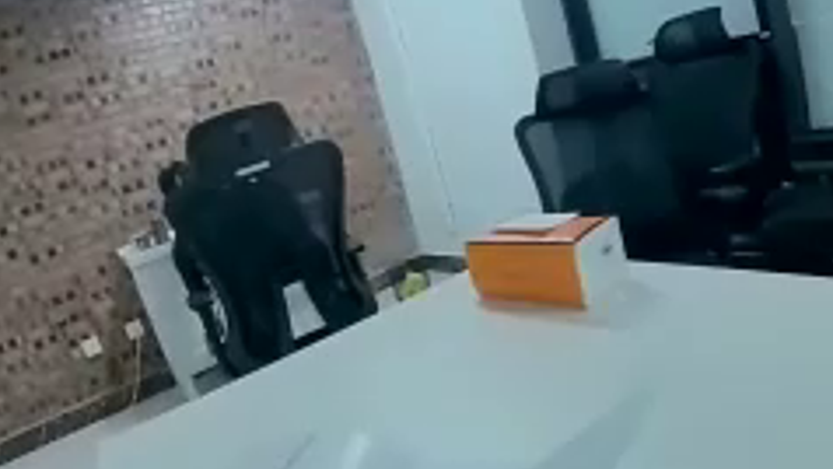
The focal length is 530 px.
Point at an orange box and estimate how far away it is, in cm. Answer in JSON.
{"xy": [544, 260], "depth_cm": 51.3}
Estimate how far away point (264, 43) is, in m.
2.90
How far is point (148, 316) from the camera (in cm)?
268.8
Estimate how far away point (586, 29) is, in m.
2.24
